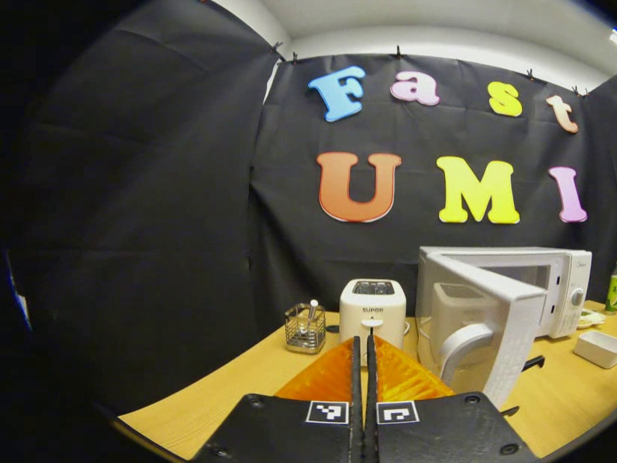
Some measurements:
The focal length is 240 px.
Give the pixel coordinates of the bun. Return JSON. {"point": null}
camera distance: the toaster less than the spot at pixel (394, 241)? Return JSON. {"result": true}
